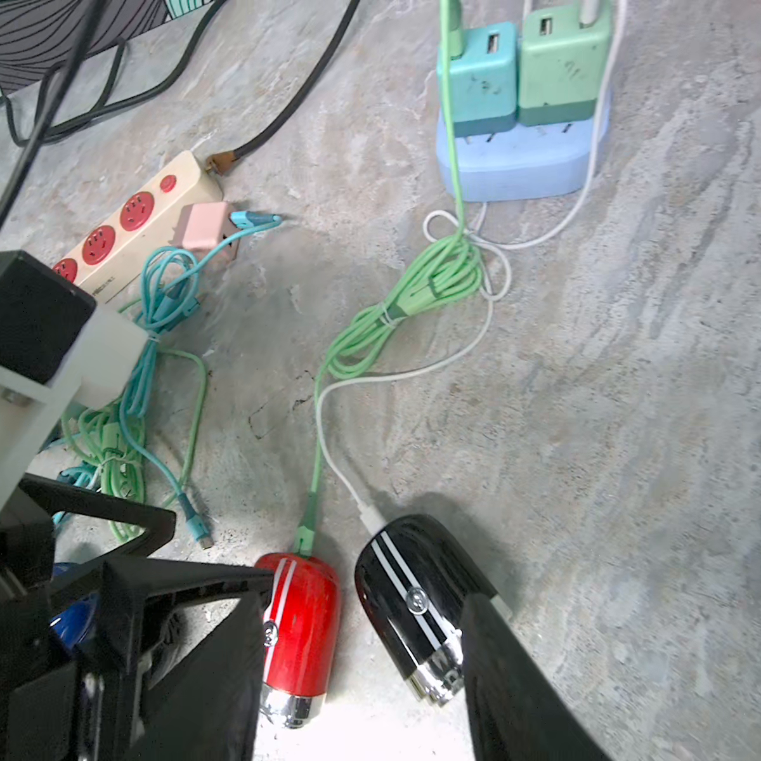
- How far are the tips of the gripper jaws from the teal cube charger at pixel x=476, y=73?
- Roughly 25.1 cm.
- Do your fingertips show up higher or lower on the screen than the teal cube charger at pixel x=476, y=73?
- Lower.
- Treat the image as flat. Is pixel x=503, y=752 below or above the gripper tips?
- Below.
